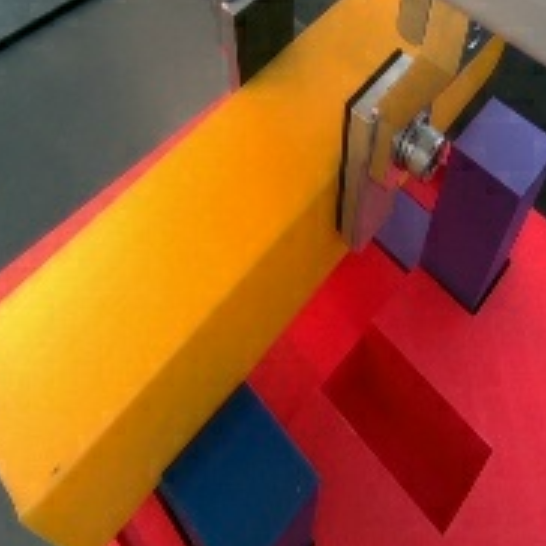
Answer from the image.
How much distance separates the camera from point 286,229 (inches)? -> 4.4
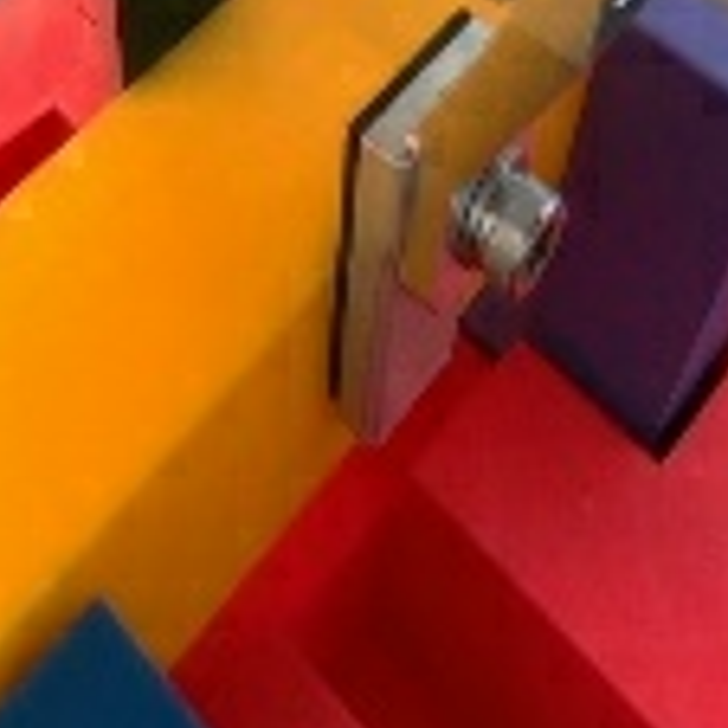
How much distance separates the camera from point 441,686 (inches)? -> 8.1
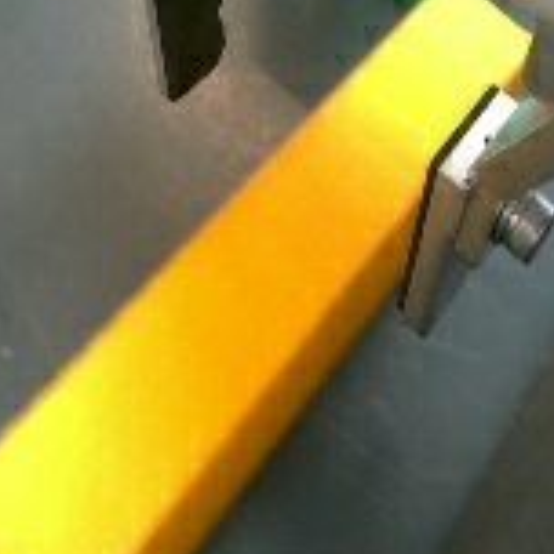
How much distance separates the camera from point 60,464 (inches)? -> 5.0
